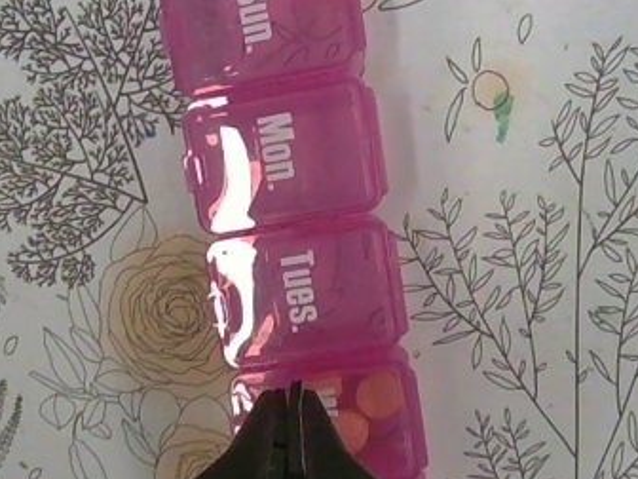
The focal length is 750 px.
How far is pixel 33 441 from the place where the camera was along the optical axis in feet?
0.614

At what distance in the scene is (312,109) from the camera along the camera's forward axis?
0.151 m

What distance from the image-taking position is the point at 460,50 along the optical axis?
6.64 inches

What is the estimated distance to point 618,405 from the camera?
16.8 cm

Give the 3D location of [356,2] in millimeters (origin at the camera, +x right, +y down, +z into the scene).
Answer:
(7, -46, 152)

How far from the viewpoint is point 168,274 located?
0.591ft

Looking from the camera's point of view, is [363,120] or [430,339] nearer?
[363,120]

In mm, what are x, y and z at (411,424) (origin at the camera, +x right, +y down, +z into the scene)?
(19, 39, 154)

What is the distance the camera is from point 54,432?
18.6 centimetres

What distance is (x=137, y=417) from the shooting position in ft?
0.600

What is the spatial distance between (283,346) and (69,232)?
66 mm

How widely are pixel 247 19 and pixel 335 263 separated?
5.1cm

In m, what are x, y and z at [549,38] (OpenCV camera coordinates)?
(0.050, -0.043, 0.166)

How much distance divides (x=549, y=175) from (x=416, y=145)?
3.0 cm

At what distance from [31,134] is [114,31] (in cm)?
3.2

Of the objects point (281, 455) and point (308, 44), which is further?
point (308, 44)

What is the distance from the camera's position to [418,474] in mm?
155

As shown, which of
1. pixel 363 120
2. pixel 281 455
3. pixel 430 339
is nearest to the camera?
pixel 281 455

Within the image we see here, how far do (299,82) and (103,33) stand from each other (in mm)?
56

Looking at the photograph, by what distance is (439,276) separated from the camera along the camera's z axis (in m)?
0.172

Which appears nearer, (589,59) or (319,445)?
(319,445)

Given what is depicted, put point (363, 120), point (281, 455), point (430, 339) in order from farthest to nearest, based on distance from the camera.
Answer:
point (430, 339), point (363, 120), point (281, 455)

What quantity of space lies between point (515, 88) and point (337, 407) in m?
0.079
